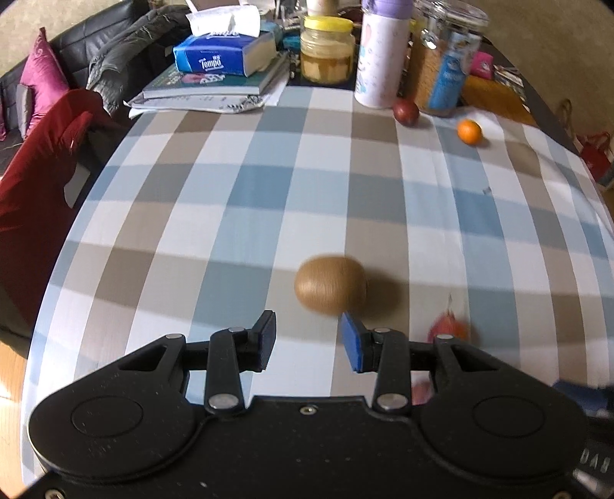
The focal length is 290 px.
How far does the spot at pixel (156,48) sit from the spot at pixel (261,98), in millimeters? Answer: About 474 mm.
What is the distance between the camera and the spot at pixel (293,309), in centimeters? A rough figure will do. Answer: About 24 cm.
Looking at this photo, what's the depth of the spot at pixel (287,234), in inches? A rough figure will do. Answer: About 11 in.
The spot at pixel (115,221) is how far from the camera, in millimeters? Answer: About 290 mm.
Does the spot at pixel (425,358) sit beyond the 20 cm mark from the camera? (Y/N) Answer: N.
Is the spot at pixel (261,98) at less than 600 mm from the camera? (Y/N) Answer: Y.
